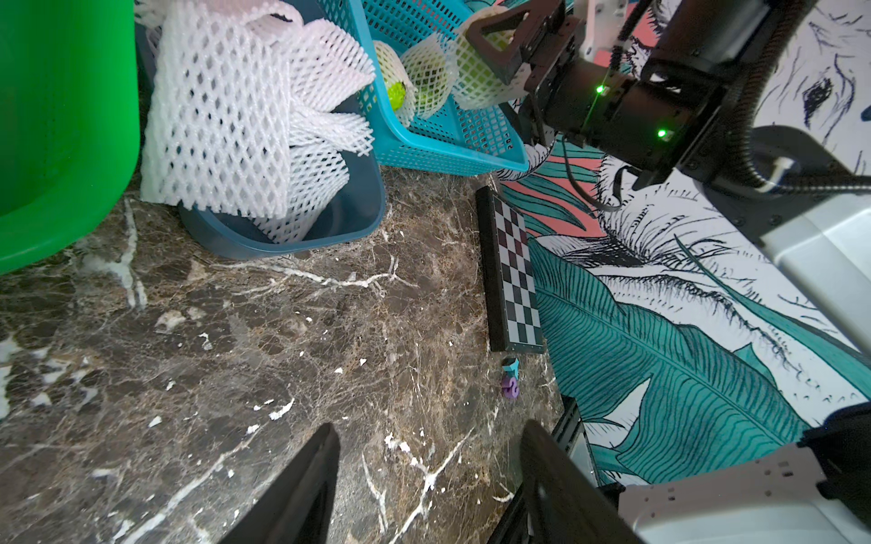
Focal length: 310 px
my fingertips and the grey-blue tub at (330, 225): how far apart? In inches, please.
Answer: about 10.0 inches
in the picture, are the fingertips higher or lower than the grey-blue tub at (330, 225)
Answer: lower
